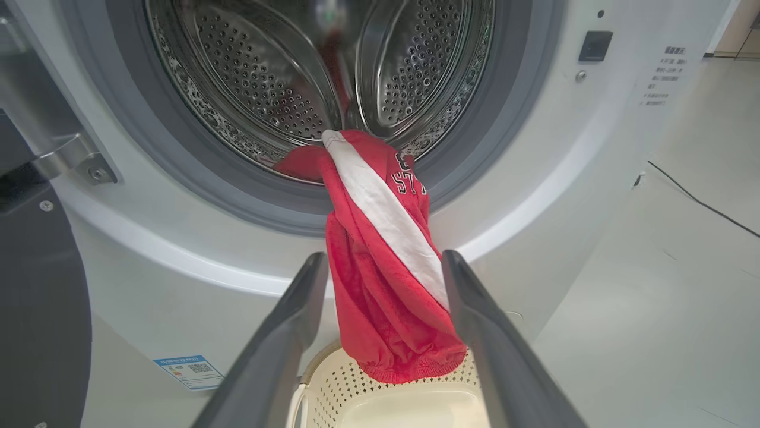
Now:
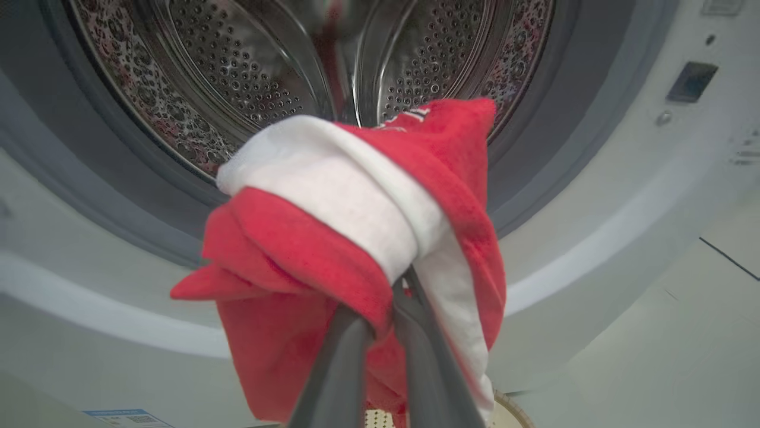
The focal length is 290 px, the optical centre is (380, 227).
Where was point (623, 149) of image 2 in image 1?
[554, 102]
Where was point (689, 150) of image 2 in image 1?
[607, 98]
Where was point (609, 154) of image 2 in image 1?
[545, 108]
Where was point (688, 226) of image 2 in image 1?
[623, 161]
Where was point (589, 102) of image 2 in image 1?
[520, 69]
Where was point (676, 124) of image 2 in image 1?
[591, 79]
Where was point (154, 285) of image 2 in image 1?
[213, 240]
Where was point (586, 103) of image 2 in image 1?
[518, 70]
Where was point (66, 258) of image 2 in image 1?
[151, 219]
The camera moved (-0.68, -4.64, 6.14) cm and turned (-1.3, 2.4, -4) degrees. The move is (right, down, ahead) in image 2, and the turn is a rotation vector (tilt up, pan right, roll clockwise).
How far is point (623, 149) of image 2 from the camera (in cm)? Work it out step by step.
Match in image 1: (554, 102)
Lens distortion: small
With the camera's turn undone = (554, 102) rotated by (1.3, -2.4, 4) degrees = (548, 109)
Parallax in x = 548 - 623 = -75 px
Pixels from centre = 548 - 380 = 168 px
Depth = (focal length · move right - pixels from centre · move ahead) / parallax = (290 · (-0.68) - 168 · 6.14) / (-75) = (-197.2 - 1031.52) / (-75) = -1228.72 / (-75) = 16.4 cm
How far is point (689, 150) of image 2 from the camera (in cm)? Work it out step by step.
Match in image 1: (607, 98)
Lens distortion: too large to triangulate
Estimated depth ≈ 15.7 cm
